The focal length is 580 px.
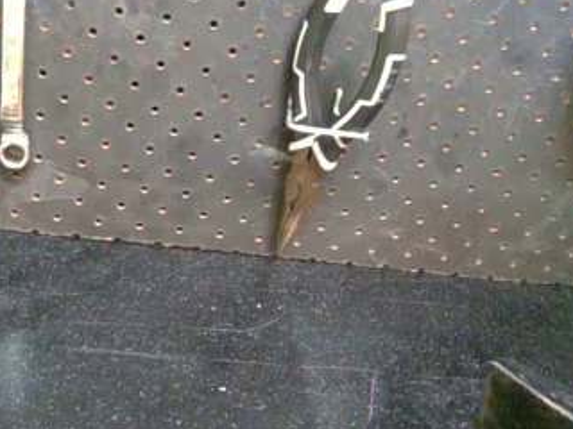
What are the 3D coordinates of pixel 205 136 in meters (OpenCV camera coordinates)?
(-0.049, -0.046, 0.341)

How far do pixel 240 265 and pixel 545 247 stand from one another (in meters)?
0.210

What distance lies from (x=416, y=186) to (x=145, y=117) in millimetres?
176

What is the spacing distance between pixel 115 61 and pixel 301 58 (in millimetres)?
104

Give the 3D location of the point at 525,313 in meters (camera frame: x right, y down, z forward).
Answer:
(0.152, 0.064, 0.411)

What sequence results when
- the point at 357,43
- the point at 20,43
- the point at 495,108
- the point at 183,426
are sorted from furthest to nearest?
the point at 495,108 > the point at 357,43 > the point at 20,43 > the point at 183,426

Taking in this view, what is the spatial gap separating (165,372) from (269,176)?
0.137m

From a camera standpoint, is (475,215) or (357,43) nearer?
(357,43)

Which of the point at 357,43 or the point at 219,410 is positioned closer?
the point at 219,410

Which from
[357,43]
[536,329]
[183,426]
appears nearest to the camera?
[183,426]

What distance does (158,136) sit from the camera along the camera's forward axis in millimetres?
335

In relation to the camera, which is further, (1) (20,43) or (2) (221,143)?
(2) (221,143)

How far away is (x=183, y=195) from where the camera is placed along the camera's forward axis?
357 millimetres

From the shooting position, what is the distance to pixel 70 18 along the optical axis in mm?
292

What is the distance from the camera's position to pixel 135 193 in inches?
13.78

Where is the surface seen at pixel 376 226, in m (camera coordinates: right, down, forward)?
(0.057, 0.007, 0.396)

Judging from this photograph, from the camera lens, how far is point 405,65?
34.5 cm

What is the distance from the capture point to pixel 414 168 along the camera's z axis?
1.248 ft

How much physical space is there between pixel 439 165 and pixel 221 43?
15.8 cm

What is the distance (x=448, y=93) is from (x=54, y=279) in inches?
10.02

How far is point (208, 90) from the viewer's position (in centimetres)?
32.8

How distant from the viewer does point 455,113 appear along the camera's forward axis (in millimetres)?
366

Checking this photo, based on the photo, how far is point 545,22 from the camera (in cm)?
35.0
